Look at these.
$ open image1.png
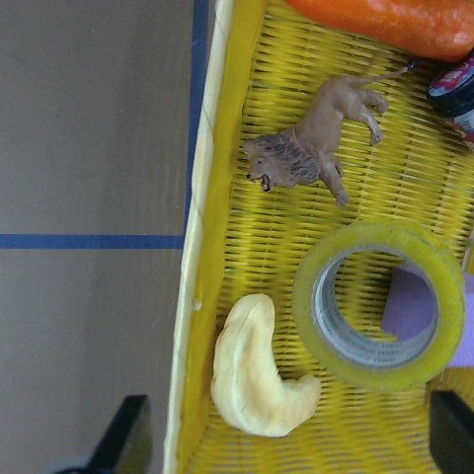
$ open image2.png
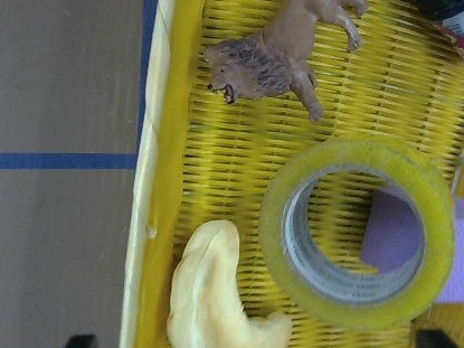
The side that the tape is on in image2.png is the right.
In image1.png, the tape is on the right.
